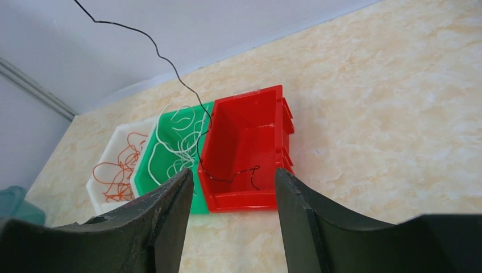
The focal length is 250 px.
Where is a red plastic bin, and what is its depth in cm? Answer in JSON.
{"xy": [246, 143], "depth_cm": 44.0}
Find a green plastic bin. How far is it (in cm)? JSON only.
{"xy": [163, 159], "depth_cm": 43.6}
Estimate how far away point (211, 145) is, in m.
0.371
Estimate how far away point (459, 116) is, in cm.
31.4
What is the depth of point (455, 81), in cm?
34.5
